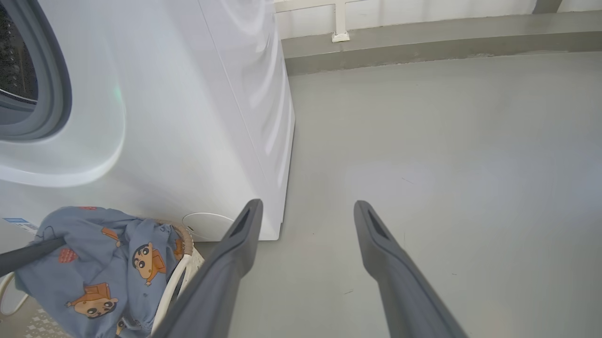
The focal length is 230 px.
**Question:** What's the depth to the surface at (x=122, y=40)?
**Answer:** 7.0 in

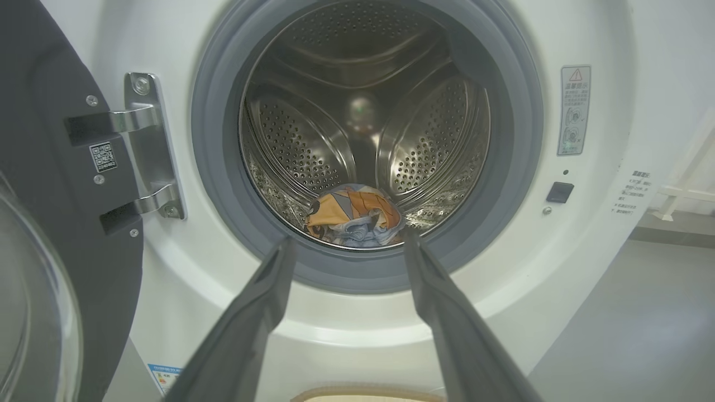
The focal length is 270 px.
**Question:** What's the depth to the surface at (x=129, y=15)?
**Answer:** 7.8 in

